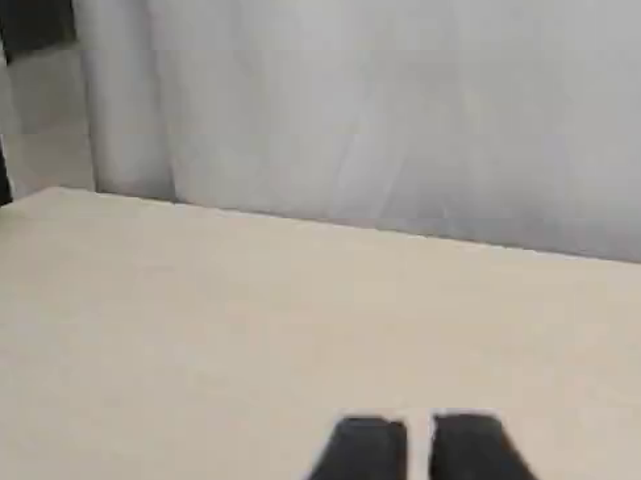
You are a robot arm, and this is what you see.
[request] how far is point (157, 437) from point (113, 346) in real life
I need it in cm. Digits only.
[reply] 13.0
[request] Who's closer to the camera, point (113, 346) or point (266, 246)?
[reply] point (113, 346)
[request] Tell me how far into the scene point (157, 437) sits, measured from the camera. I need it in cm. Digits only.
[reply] 61.5
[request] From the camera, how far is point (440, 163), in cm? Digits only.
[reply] 83.6
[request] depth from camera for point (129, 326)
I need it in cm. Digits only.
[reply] 75.7
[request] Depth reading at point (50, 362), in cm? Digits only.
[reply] 71.9
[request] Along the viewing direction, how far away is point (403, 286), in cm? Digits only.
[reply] 77.1
